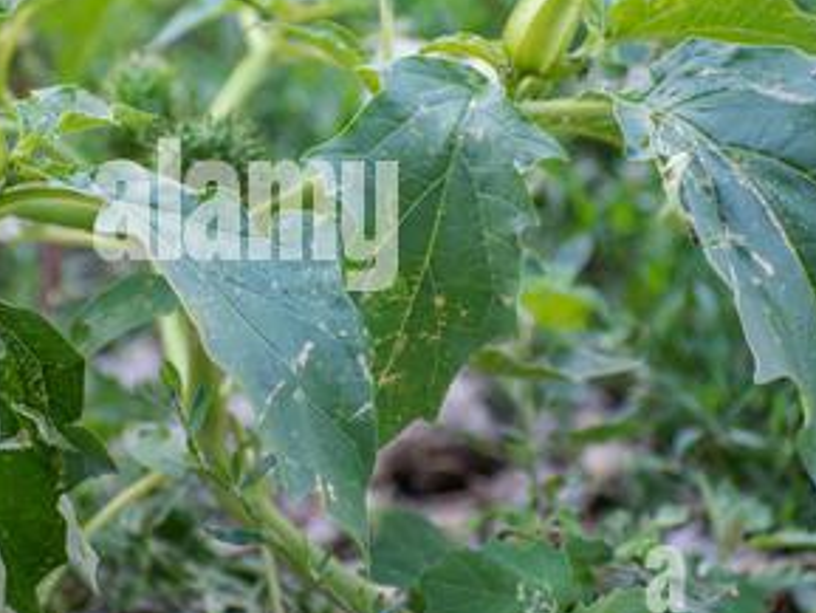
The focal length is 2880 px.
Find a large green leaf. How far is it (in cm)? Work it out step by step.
Pixel: (441, 224)
Opposite edges: (427, 416), (456, 63)
Apparent size = √((456 - 427)² + (416 - 63)²) = 354 px
Physical size ≈ 9.0 cm
Depth = focal length · physical size / apparent size = 2880 · 9.0 / 354 = 73.2 cm
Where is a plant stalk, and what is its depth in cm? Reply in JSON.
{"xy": [266, 507], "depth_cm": 82.1}
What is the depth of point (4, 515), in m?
0.740
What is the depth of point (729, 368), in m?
1.025
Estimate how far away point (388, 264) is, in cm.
72.8
